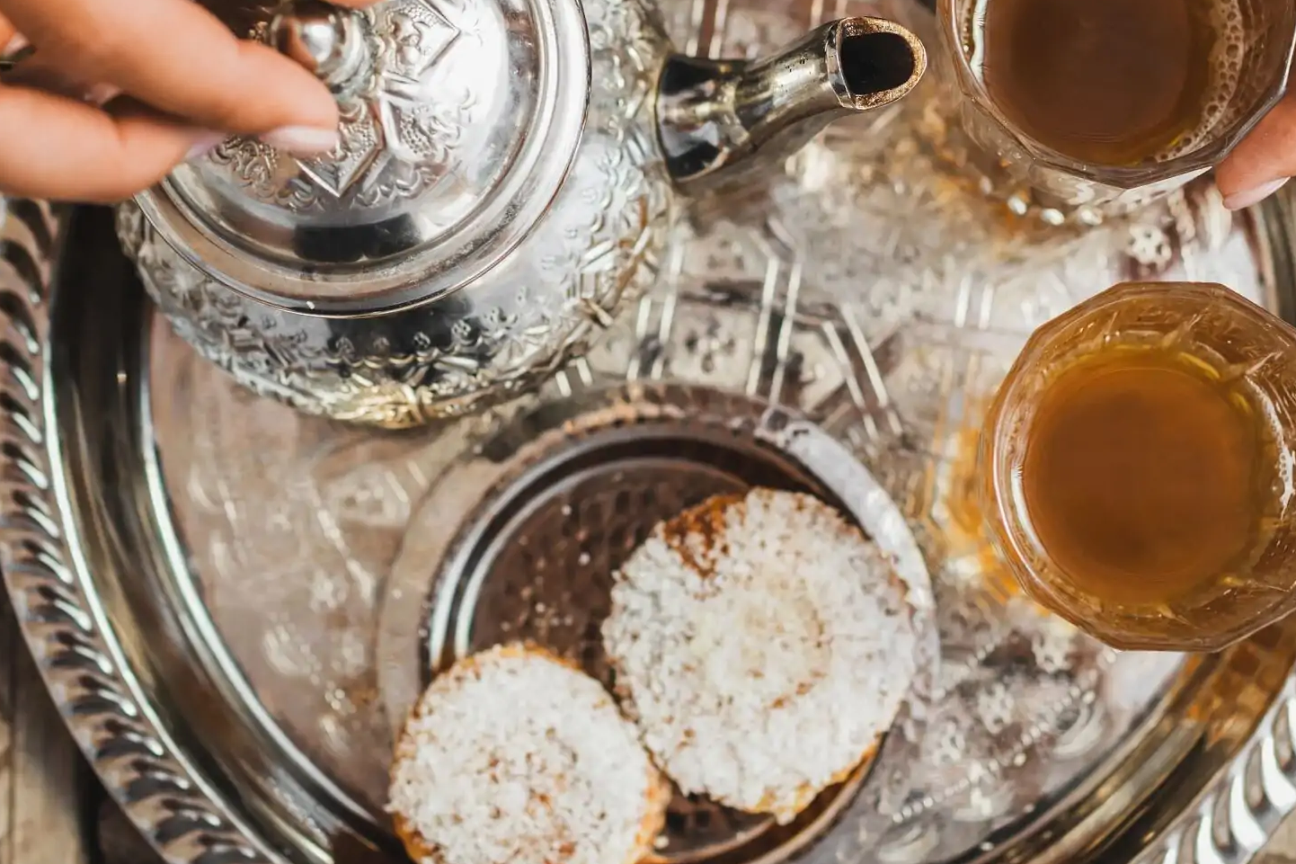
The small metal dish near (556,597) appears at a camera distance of 431 mm.
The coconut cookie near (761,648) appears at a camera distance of 407 mm.
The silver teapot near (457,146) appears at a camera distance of 335 mm.
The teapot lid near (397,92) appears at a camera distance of 329 mm.
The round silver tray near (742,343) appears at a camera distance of 434 mm.
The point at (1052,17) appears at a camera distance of 419 mm.
